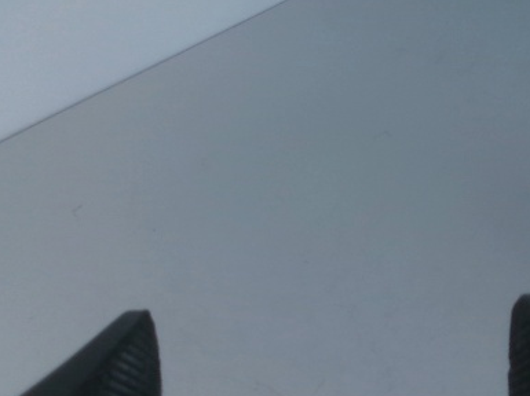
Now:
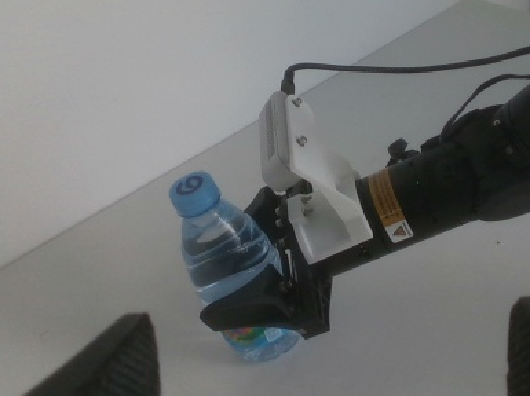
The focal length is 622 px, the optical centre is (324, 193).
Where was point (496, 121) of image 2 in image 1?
moved
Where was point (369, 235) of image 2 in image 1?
moved
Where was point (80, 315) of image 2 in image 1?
[125, 196]
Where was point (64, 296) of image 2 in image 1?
[108, 171]
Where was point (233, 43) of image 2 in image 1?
out of view
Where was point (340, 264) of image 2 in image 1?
moved
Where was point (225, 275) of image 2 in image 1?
moved
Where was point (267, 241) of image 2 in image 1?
moved
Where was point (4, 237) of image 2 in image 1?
[46, 97]
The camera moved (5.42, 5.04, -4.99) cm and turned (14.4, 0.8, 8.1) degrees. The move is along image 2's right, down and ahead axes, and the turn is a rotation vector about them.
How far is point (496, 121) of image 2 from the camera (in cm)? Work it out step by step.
Match in image 1: it moved, so can't triangulate
Depth by eye ≈ 37.2 cm
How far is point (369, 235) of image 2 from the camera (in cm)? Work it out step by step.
Match in image 1: it moved, so can't triangulate
Depth by eye ≈ 39.3 cm
